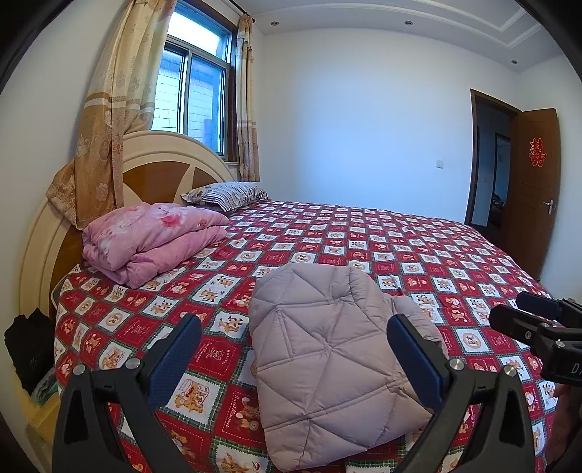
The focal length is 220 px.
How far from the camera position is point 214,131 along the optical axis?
1.787 meters

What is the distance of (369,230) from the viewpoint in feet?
3.446

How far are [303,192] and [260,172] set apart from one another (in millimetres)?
534

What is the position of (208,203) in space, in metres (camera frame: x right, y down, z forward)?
(-0.506, -0.279, 1.255)

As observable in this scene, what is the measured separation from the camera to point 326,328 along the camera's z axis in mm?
296

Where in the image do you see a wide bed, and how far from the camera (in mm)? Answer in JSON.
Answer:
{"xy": [418, 254], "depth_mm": 778}

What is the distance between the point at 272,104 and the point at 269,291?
2458mm

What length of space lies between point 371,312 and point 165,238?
2.118 feet

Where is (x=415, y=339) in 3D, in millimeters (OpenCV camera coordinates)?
(53, 38, 80)

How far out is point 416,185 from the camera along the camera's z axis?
6.951 ft

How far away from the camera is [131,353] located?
312 millimetres

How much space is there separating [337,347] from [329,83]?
2.560 m

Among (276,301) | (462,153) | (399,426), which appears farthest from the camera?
(462,153)

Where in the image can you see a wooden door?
(531, 189)

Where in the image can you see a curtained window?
(192, 94)

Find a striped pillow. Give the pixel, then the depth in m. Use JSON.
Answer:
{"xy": [227, 191], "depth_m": 1.322}

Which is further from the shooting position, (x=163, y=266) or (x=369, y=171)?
(x=369, y=171)

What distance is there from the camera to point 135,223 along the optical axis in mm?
605

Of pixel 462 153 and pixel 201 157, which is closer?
pixel 201 157

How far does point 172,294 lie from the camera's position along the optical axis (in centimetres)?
51.8

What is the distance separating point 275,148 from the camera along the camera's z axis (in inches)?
91.17
